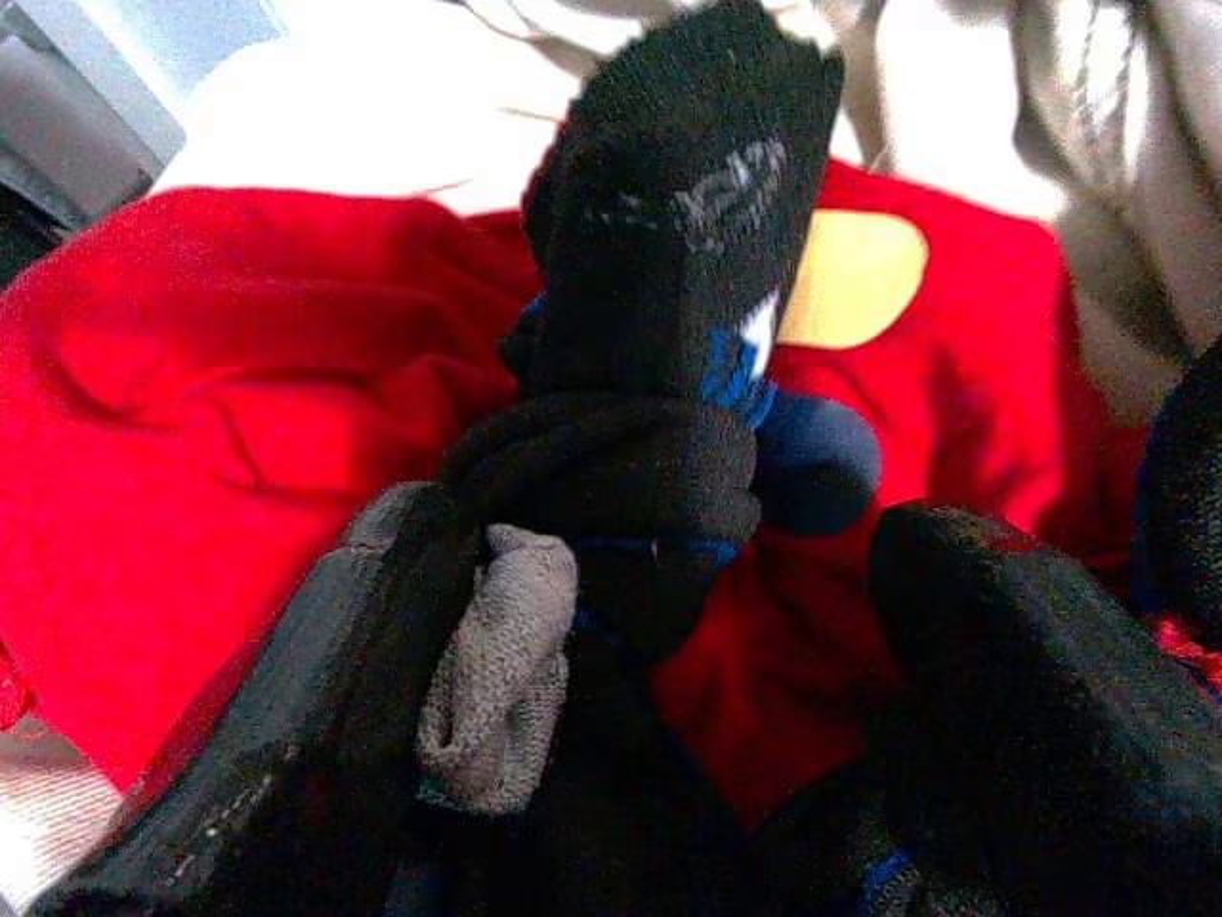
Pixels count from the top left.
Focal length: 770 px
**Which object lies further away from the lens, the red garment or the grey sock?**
The red garment.

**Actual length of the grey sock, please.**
About 3.4 cm.

